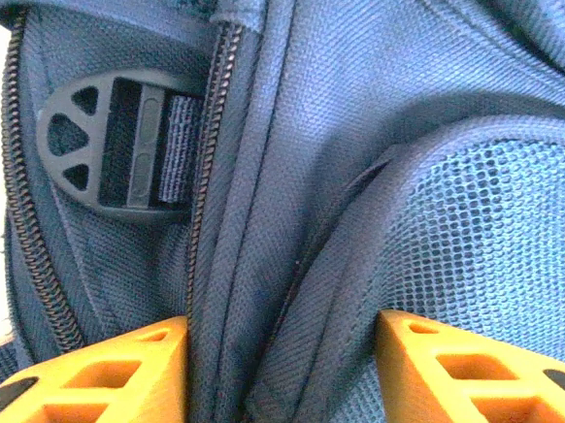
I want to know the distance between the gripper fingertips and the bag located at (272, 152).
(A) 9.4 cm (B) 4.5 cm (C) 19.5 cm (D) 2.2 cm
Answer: (B)
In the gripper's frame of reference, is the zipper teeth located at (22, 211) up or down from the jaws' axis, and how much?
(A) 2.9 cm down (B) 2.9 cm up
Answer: (B)
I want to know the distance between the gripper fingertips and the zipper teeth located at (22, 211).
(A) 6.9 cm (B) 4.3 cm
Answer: (A)
